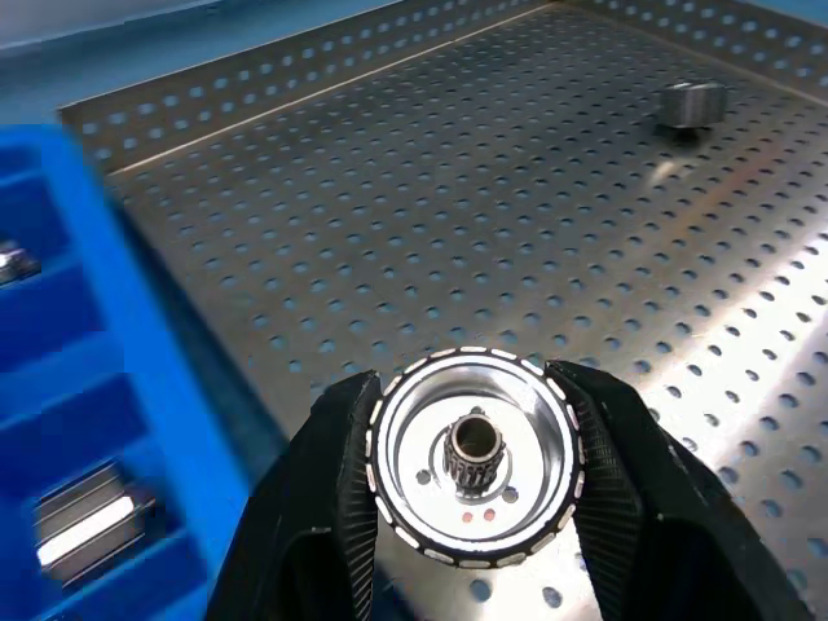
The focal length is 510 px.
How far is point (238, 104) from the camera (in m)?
0.324
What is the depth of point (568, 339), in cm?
22.0
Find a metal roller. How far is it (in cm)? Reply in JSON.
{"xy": [471, 471], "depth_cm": 8.2}
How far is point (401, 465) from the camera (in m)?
0.089
